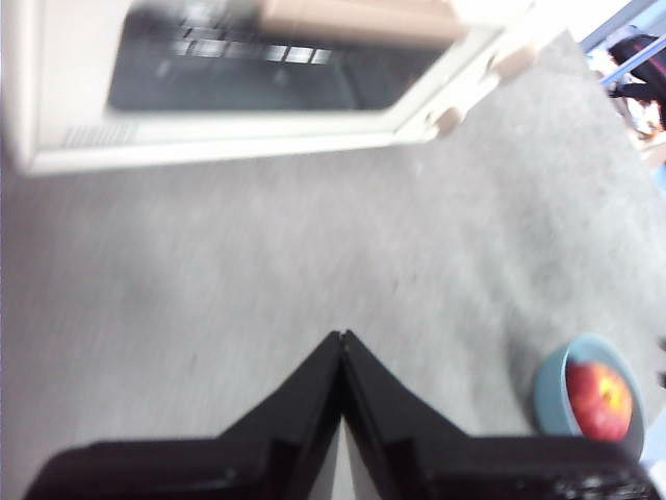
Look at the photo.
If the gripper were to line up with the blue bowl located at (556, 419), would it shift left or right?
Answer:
right
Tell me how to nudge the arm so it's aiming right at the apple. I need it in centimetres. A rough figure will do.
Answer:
right 23 and down 20
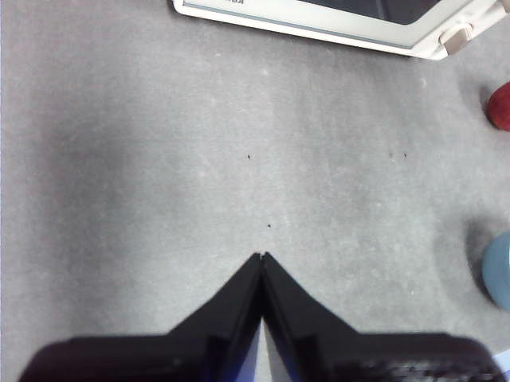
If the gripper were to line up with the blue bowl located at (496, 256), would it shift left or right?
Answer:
right
